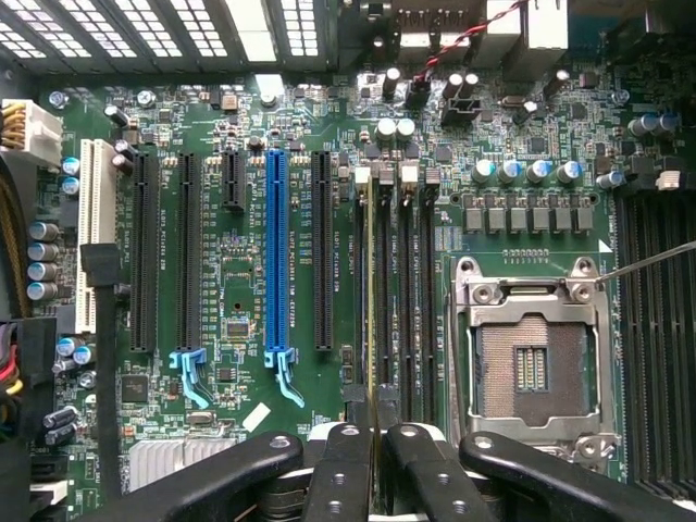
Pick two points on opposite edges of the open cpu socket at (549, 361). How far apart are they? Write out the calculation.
Actual span ≈ 7.4 cm
Edge pixels: (454, 369), (610, 357)
Apparent span = √((610 − 454)² + (369 − 357)²) = 156 px
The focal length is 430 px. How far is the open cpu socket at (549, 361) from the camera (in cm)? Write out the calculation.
Depth = focal length × actual span / apparent span = 430 × 7.4 / 156 = 20.4 cm
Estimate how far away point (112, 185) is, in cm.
19.9
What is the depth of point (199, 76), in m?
0.21
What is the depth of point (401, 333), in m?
0.20
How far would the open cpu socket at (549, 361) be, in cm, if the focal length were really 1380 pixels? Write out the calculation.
Depth = focal length × actual span / apparent span = 1380 × 7.4 / 156 = 65.5 cm
